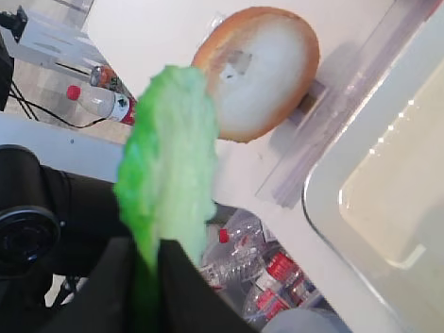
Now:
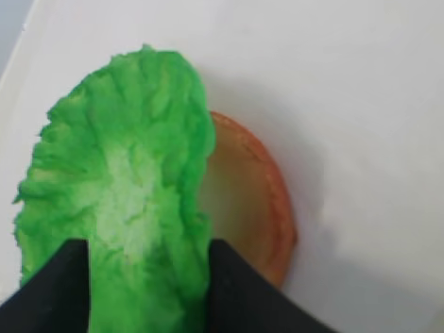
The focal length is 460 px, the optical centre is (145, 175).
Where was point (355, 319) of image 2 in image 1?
out of view
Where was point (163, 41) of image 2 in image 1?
out of view
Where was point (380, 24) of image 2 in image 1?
out of view
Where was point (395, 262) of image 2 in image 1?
out of view
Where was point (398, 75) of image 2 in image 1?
out of view
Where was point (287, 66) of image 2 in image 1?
out of view
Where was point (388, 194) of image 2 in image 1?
out of view
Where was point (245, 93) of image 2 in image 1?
out of view
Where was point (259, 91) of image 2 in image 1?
out of view
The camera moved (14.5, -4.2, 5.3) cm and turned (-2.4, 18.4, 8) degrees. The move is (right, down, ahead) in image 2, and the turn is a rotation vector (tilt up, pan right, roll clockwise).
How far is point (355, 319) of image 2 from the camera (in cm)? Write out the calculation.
Same point in image 1: out of view, so can't triangulate
Estimated depth ≈ 14.1 cm
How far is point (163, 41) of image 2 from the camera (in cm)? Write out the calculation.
Same point in image 1: out of view, so can't triangulate
Estimated depth ≈ 18.6 cm
